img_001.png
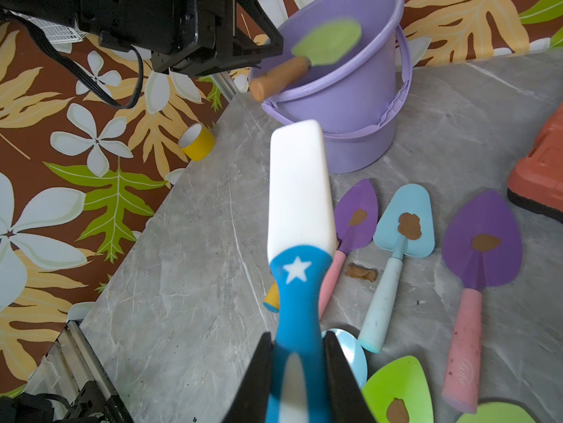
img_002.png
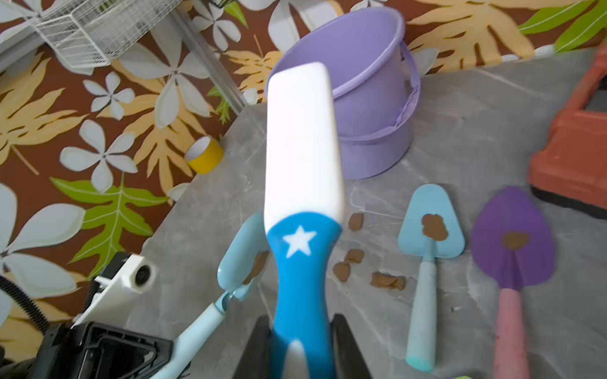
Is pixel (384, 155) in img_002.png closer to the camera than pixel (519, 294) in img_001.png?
no
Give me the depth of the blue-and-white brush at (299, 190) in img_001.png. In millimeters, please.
126 mm
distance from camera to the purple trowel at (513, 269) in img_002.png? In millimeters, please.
301 mm
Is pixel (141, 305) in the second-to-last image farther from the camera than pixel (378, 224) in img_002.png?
yes
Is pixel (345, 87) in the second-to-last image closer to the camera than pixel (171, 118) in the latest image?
yes
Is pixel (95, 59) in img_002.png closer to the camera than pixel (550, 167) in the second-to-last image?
no
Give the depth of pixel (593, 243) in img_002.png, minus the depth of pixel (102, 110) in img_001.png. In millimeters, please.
-280 mm
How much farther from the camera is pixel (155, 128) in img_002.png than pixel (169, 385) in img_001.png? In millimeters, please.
329 mm
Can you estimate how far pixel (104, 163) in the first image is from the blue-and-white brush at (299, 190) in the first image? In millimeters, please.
637 mm
